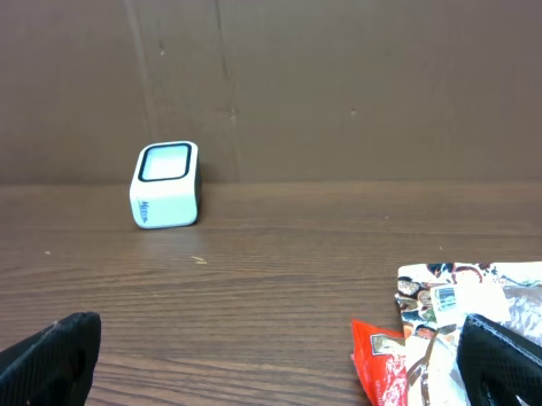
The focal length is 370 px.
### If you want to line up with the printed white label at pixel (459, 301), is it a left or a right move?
right

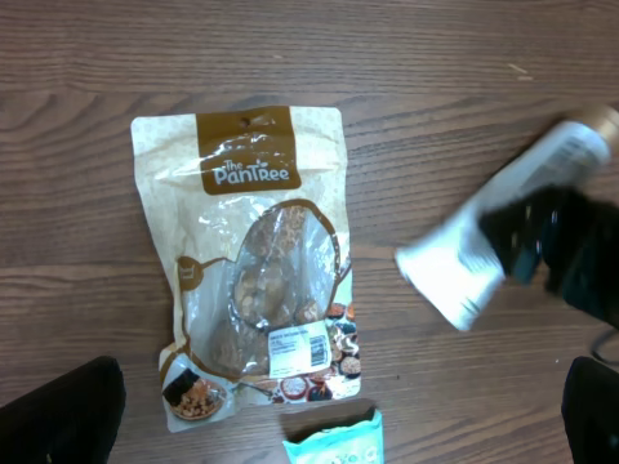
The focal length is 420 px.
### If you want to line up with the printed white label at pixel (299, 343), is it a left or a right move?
left

